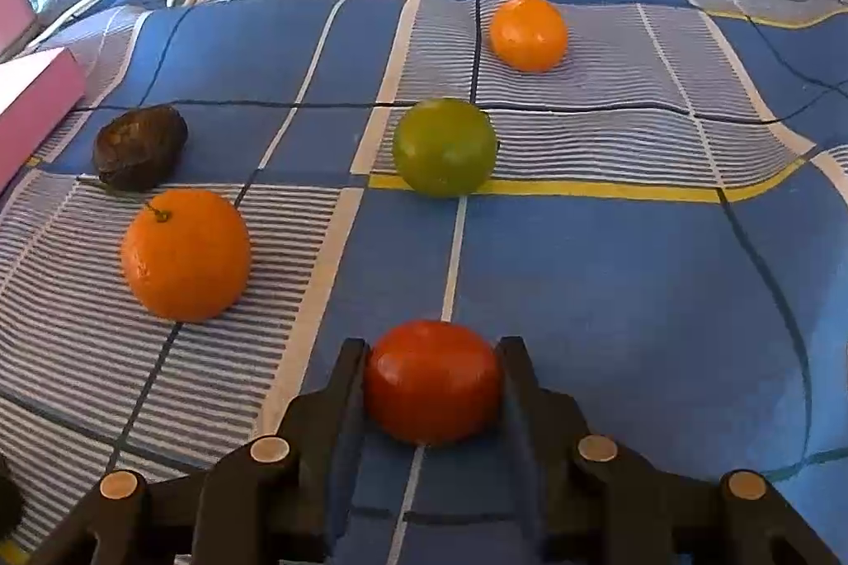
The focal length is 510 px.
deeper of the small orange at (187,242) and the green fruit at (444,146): The green fruit
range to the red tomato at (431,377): 4.0 inches
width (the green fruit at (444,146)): 1.3 inches
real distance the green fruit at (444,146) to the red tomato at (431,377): 2.9 inches
